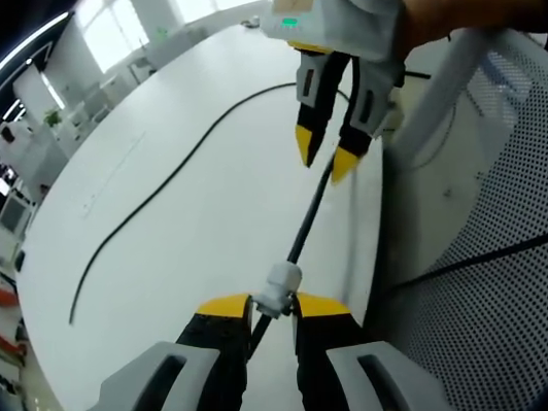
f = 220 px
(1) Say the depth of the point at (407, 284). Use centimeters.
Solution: About 18.1 centimeters
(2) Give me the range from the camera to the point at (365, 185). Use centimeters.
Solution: About 25.7 centimeters
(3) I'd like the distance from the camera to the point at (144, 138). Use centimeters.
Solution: About 48.2 centimeters
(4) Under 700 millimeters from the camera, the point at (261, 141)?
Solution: Yes
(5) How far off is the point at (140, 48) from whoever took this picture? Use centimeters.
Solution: About 208.5 centimeters
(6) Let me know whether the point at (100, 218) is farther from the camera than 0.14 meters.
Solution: Yes
